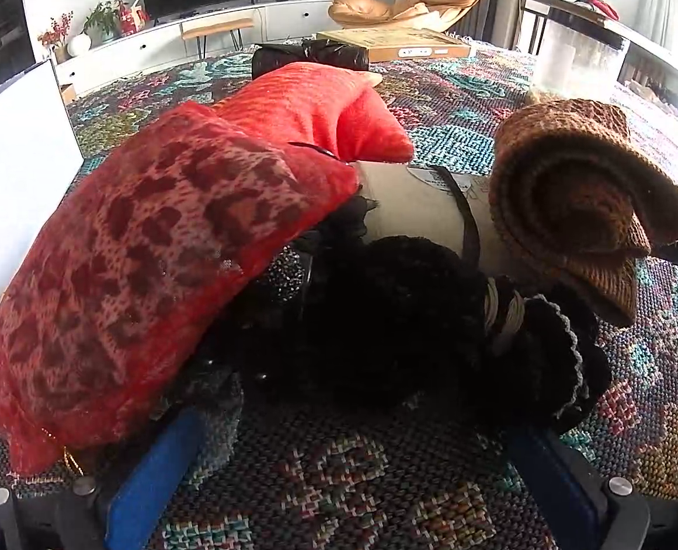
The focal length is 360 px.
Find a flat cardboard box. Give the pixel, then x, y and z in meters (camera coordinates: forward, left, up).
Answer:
(393,44), at (0.373, -0.063, 0.285)

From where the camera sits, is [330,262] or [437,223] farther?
[437,223]

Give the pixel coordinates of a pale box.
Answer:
(422, 207)

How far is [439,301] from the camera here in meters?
0.093

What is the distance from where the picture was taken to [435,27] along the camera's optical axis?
152.9 centimetres

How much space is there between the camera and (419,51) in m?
0.387

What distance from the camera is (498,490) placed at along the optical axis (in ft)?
0.299

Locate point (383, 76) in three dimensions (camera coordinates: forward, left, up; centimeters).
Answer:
(32.7, -4.4, 20.5)

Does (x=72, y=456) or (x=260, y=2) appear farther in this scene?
(x=260, y=2)

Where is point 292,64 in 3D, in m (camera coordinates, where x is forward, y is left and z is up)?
(0.175, 0.027, 0.118)

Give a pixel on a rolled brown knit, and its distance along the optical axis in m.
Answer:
(580,196), 0.084 m

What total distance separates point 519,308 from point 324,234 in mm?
60

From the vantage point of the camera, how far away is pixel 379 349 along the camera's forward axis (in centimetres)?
9.5

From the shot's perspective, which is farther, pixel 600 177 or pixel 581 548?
pixel 600 177

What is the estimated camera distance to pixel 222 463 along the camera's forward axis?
0.098 m

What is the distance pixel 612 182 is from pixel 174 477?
153 millimetres

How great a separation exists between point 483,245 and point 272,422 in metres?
0.095

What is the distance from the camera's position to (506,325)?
0.303 ft

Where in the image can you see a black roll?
(311, 57)

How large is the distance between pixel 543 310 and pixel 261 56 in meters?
0.312

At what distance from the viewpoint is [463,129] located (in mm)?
246
